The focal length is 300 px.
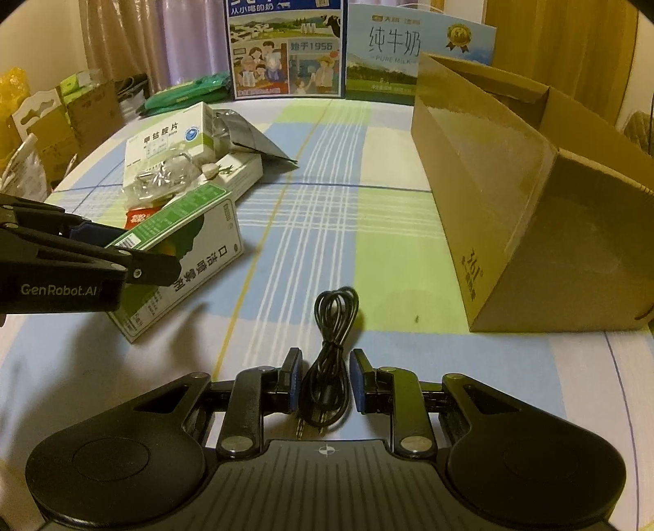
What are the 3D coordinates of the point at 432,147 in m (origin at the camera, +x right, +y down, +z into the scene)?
(0.112, -0.142, 0.283)

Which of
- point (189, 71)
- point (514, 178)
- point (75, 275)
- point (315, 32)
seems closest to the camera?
point (75, 275)

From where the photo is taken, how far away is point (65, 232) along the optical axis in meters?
0.13

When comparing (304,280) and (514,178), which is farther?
(304,280)

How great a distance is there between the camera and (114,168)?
361 mm

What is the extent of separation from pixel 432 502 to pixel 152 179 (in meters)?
0.32

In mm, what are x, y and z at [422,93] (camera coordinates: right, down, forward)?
(119, -234, 312)

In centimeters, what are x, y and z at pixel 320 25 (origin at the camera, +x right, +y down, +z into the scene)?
(-0.9, -45.4, 39.7)

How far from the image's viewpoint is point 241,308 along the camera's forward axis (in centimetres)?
19.9

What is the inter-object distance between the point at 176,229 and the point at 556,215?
21.0 cm

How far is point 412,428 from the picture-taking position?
6.3cm

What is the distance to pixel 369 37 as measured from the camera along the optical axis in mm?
406

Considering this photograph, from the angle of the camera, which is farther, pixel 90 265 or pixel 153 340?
pixel 153 340

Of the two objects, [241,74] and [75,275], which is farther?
[241,74]

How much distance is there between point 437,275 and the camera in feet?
0.72

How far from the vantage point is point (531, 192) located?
111 millimetres

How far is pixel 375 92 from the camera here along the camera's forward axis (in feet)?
1.60

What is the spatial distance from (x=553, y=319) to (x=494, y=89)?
0.34 m

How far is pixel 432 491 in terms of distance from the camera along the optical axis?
4.3 cm

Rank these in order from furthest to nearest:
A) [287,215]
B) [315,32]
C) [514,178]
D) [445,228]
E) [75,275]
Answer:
[315,32], [287,215], [445,228], [514,178], [75,275]

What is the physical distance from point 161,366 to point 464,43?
0.63 meters

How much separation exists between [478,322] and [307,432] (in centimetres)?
12.3

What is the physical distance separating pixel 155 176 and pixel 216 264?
137 millimetres
